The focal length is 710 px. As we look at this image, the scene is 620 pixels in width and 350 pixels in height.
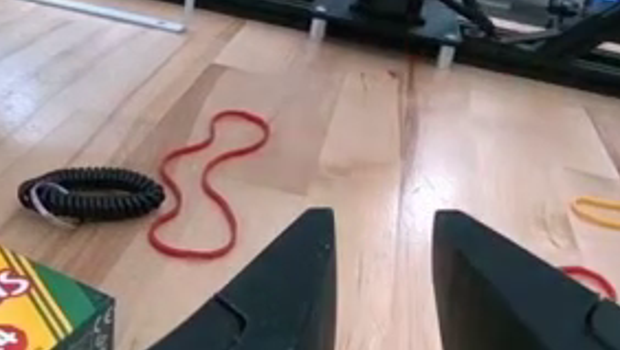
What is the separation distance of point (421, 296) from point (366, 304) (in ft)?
0.09

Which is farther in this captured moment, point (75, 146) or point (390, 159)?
point (390, 159)

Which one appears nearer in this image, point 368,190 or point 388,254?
point 388,254

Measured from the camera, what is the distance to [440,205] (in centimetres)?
37.2

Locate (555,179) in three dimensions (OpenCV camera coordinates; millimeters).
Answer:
(146, 2, 423)

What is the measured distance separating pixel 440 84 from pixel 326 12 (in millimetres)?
117

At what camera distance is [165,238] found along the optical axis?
1.005 feet

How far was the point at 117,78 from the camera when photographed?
446mm

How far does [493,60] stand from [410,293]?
33.6 centimetres

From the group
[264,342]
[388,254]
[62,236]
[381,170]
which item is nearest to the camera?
[264,342]

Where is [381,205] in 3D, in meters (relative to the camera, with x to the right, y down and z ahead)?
(0.036, 0.015, 0.361)

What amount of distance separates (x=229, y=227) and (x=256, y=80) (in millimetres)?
182

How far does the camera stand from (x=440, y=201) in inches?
14.84

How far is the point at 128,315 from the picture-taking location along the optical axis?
0.861ft

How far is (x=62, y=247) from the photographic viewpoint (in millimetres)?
290

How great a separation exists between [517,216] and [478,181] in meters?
0.04

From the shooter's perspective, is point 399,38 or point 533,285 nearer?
point 533,285

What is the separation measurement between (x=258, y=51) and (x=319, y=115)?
10.9cm

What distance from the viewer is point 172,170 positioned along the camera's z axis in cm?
35.8

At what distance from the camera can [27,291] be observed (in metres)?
0.22

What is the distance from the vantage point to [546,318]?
0.233 ft

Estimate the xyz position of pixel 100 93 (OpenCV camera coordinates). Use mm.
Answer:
(-124, -49, 422)

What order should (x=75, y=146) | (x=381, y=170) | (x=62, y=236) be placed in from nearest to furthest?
(x=62, y=236) < (x=75, y=146) < (x=381, y=170)
